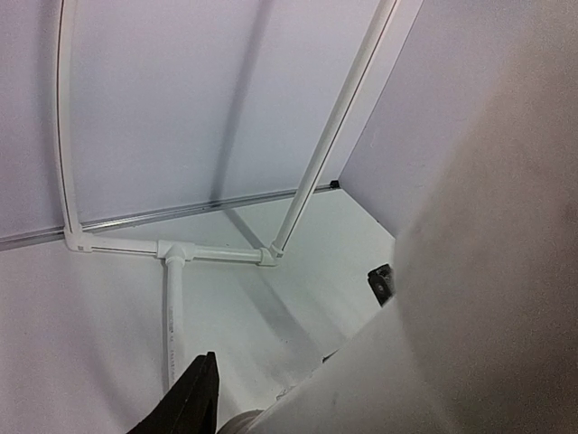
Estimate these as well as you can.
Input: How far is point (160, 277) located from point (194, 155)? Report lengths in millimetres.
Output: Looks like 254 mm.
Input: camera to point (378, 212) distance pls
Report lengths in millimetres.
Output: About 915 mm.
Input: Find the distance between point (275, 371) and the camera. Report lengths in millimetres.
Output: The depth is 427 mm.
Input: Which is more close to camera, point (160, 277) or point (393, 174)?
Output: It looks like point (160, 277) is nearer.
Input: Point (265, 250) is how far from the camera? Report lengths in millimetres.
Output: Depth: 596 mm.
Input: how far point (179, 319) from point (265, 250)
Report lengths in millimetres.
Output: My estimate is 226 mm.
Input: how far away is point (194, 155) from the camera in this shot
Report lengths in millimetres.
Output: It's about 601 mm away.
